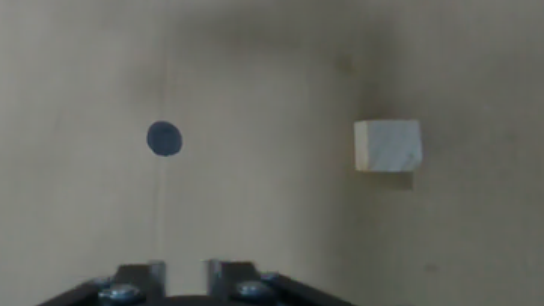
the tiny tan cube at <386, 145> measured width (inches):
1.5
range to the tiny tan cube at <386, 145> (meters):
0.395
